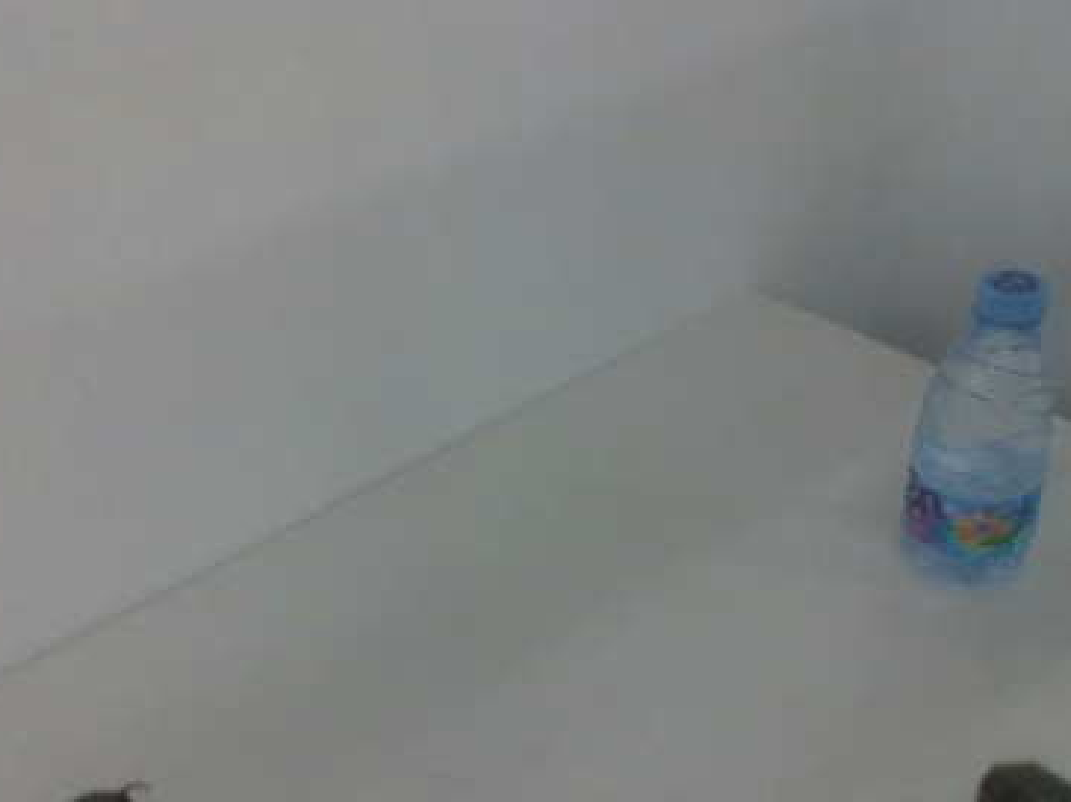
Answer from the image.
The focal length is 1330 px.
How far is the bottle from me, looking through this camera? Use meters.
~0.631 metres.
What's the bottle's width? Use meters.
~0.063 metres.
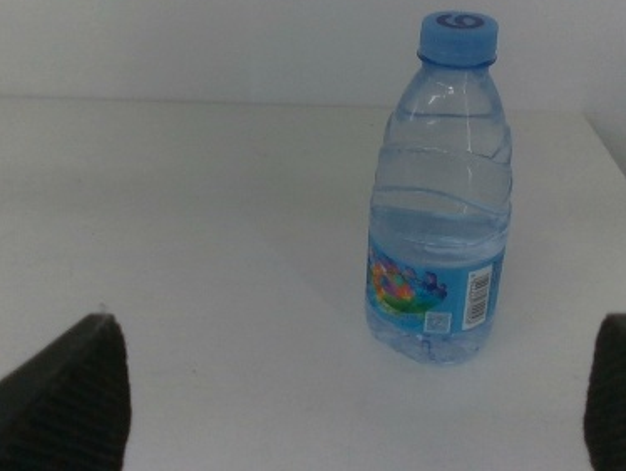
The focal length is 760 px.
How far is the bottle from me, looking through this camera? Use meters.
~0.326 metres.
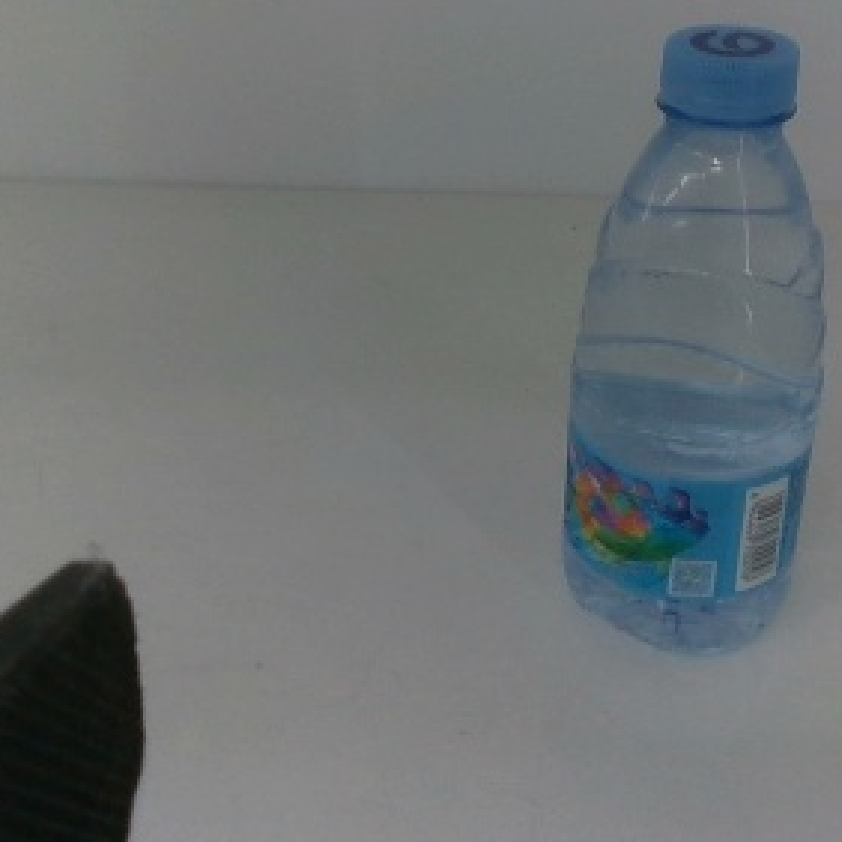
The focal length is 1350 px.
How far is the bottle from me, looking through this camera? Use meters.
~0.326 metres.
